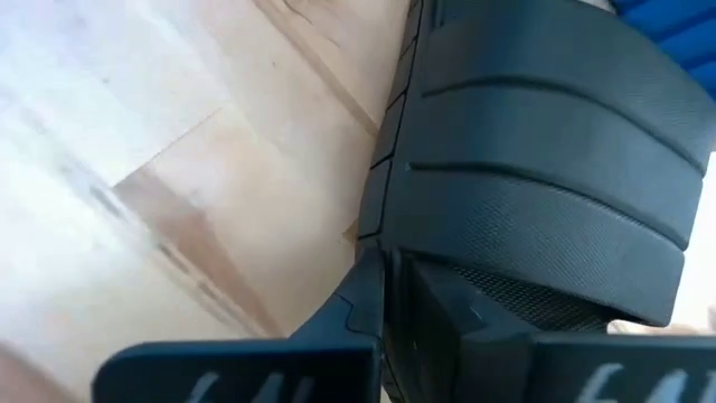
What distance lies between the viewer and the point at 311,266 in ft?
0.441

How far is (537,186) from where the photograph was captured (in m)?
0.100

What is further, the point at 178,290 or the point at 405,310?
the point at 178,290

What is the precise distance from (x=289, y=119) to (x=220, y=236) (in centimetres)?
5.0

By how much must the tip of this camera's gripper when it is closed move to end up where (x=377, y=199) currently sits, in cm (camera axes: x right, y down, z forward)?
(-0.6, -2.0, 1.4)

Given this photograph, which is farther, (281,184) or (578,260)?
(281,184)

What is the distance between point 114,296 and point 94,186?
0.034 metres

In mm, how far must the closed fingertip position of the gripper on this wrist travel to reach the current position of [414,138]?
41

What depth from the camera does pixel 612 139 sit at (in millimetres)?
107

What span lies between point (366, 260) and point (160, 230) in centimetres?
6.8

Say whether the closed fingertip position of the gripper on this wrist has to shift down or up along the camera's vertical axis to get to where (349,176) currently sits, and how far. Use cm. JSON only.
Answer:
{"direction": "up", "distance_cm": 2.9}

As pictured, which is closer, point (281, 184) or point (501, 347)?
point (501, 347)

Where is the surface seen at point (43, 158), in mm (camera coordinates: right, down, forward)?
(-93, -13, 104)

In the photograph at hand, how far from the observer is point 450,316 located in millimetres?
66

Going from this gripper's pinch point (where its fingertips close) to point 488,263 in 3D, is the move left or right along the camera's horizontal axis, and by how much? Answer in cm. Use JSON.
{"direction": "right", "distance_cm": 2.2}

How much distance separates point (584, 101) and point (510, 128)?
2.5 centimetres

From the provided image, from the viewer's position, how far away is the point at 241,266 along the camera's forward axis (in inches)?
4.88

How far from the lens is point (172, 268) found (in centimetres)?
11.5

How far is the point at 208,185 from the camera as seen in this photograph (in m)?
0.123

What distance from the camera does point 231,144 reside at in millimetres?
128

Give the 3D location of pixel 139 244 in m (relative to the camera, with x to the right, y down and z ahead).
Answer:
(-0.069, 0.013, 0.112)

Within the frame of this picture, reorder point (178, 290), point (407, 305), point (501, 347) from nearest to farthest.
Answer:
point (501, 347), point (407, 305), point (178, 290)

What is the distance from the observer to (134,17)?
120mm

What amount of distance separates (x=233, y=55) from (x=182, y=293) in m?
0.085

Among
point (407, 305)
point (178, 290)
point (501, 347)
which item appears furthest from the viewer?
point (178, 290)

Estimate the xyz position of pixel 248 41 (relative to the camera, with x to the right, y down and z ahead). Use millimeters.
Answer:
(-43, -60, 135)

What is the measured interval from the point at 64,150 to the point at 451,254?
0.117 metres
